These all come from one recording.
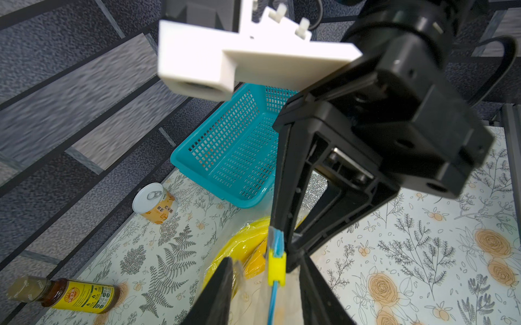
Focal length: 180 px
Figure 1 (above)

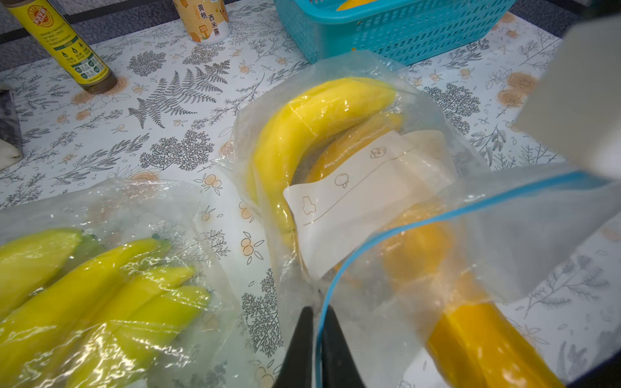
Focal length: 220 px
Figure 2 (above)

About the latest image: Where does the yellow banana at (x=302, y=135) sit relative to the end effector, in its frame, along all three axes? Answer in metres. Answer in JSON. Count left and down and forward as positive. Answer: {"left_m": 0.009, "down_m": -0.049, "forward_m": 0.109}
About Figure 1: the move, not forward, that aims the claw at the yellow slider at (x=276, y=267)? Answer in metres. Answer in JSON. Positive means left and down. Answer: {"left_m": -0.007, "down_m": 0.002}
